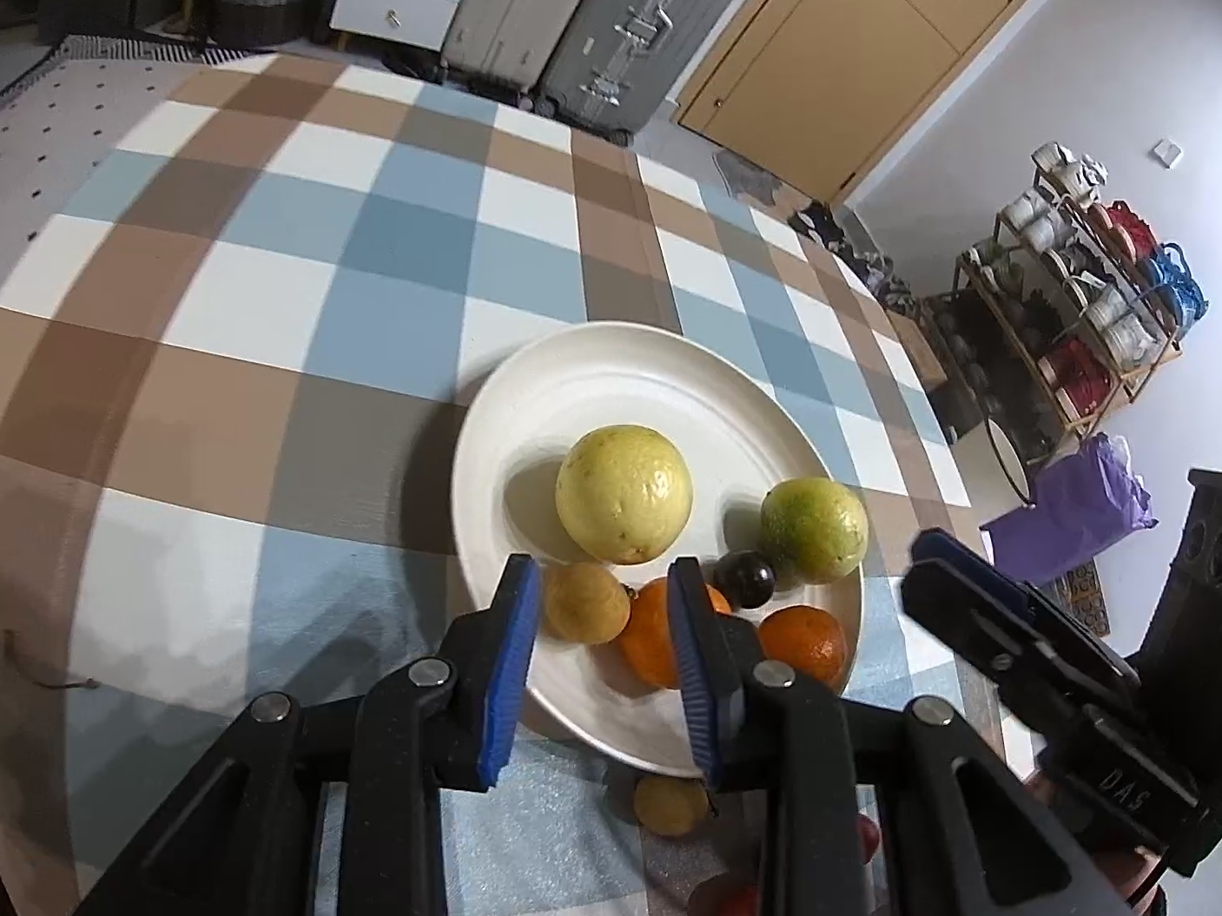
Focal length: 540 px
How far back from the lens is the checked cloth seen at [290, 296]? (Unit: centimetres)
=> About 20.0 centimetres
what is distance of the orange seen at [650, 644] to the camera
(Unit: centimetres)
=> About 16.5 centimetres
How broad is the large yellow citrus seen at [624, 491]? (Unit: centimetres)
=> About 4.8 centimetres
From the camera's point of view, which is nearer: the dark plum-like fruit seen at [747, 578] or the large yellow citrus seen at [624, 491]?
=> The large yellow citrus
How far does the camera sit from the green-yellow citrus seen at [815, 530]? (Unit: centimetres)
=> About 21.3 centimetres
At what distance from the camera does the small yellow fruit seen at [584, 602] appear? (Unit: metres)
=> About 0.164 metres
